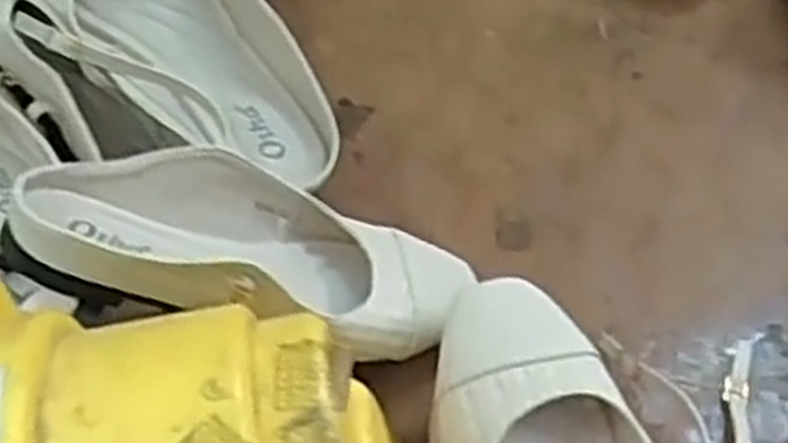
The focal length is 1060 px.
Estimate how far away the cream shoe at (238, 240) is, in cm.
50.9
